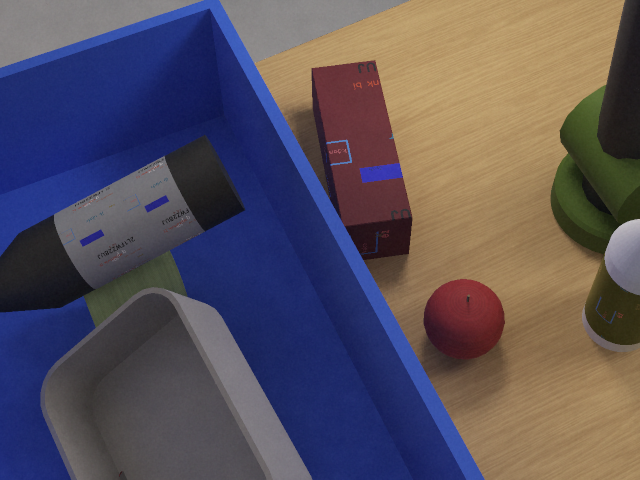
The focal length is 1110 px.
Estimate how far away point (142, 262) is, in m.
0.979
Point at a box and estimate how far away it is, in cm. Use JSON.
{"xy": [361, 158], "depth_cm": 111.7}
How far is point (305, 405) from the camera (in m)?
1.046
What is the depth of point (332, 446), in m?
1.024
